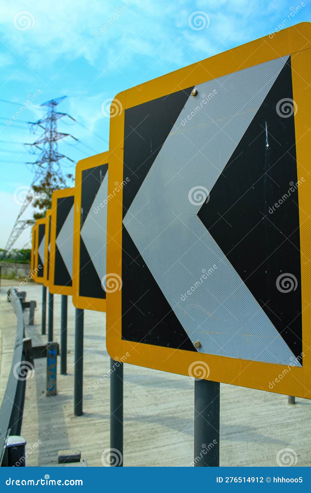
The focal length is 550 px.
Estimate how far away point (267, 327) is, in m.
1.692
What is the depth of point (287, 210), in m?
1.677
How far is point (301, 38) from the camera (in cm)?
167.6
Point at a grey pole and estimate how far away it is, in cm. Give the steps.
Pixel: (78, 362)
Edges: (78, 415), (79, 308)
Size in pixels = √((79 − 78)² + (415 − 308)²) = 107 px
True size ≈ 70.8 cm
Distance from the camera = focal length × true size / size in pixels = 550 × 70.8 / 107 = 363.9 cm
